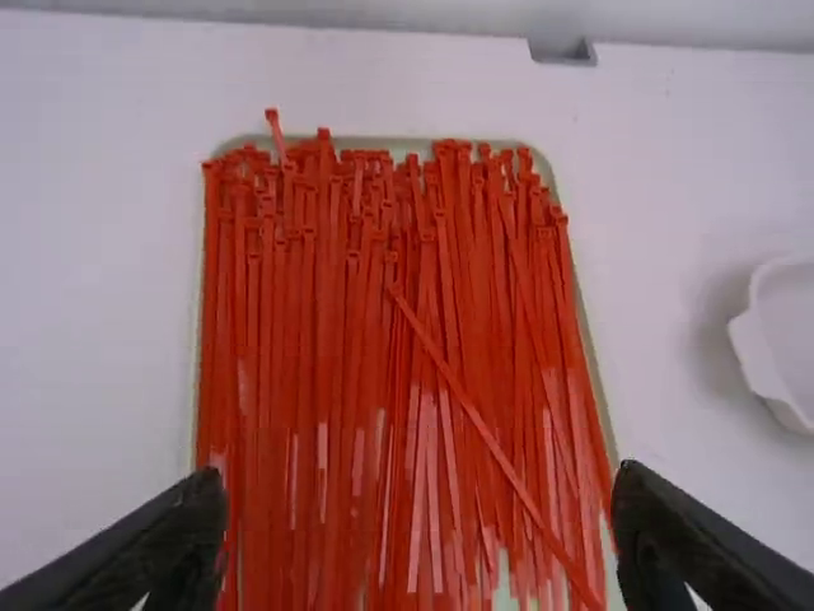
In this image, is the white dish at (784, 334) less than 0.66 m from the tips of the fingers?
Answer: yes
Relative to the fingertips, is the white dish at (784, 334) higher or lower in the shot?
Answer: higher
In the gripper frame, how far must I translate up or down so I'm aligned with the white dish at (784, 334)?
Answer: down by 0.113 m
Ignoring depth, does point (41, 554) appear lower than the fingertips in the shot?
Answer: yes
